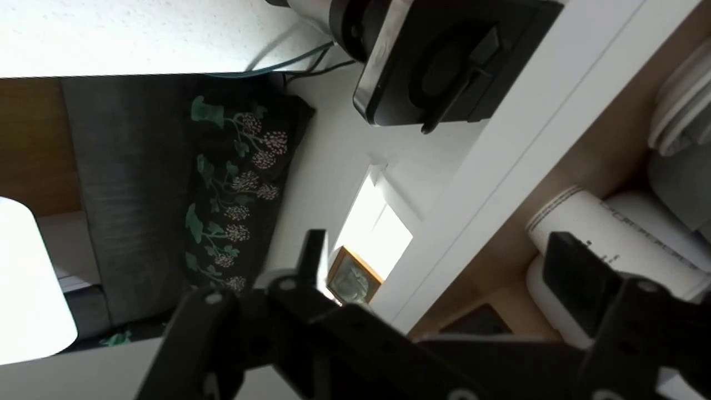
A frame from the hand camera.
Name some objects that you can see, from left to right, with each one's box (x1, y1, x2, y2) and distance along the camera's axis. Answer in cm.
- white lamp shade: [0, 197, 77, 365], 115.4 cm
- gray sofa: [62, 76, 192, 339], 118.5 cm
- dark floral cushion: [185, 94, 313, 292], 111.2 cm
- black coffee machine: [267, 0, 563, 134], 44.0 cm
- wooden picture frame: [327, 247, 383, 304], 110.1 cm
- white paper roll: [526, 187, 711, 301], 25.6 cm

